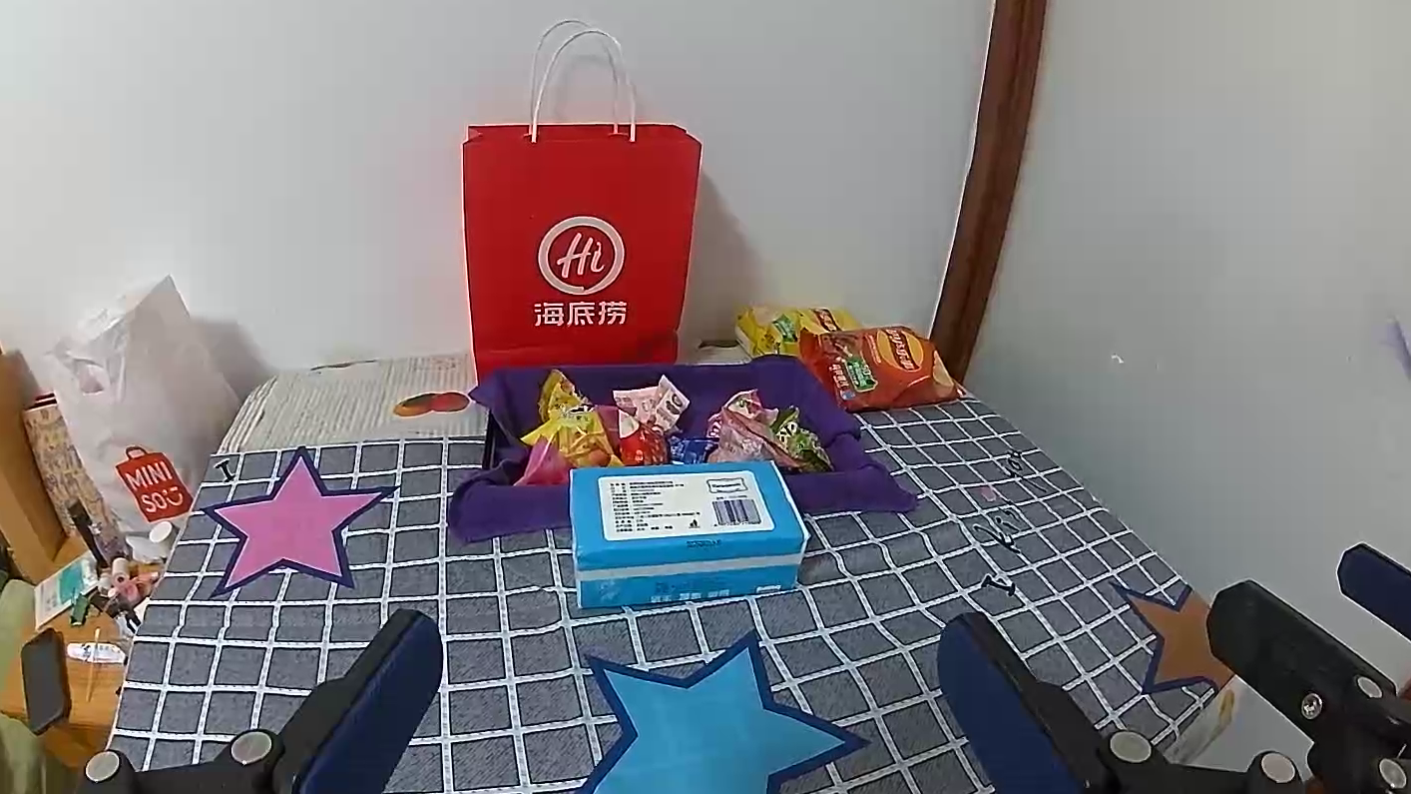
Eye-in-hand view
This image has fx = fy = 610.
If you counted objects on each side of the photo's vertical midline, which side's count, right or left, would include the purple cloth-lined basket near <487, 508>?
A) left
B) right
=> A
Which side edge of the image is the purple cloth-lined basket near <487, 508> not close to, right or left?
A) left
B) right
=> B
